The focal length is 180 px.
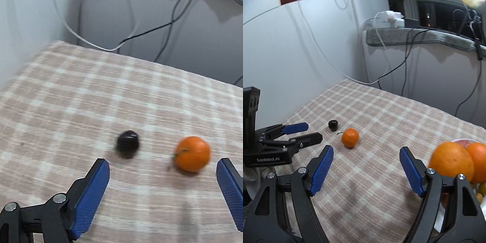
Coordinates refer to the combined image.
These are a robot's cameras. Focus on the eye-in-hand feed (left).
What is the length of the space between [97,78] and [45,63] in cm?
9.9

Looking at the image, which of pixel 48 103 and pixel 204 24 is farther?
pixel 204 24

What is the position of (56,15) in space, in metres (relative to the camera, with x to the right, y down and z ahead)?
(-0.148, -0.211, 0.321)

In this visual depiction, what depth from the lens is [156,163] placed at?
186mm

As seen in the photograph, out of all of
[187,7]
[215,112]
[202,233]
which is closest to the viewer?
[202,233]

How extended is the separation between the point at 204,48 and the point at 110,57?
0.274 m

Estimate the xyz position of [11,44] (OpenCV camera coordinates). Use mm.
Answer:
(-172, -108, 224)

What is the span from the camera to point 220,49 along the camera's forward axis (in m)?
0.414

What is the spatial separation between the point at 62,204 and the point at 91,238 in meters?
0.074

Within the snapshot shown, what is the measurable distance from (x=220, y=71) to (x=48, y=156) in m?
0.490

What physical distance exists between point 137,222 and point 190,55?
1.457 ft

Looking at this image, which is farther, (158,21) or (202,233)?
(158,21)

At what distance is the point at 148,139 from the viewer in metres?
0.206

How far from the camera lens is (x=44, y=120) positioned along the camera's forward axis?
0.673 ft

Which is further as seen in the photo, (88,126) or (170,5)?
(170,5)

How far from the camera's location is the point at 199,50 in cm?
43.4

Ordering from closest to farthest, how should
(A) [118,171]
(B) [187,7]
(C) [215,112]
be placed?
(A) [118,171] → (C) [215,112] → (B) [187,7]

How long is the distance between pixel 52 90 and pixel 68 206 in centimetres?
19.2

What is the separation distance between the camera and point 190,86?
0.937ft

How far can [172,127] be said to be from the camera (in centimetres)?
22.1

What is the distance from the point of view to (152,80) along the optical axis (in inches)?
11.08

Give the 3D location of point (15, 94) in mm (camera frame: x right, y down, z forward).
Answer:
(-150, -34, 223)

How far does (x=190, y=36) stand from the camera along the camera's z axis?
0.412 m
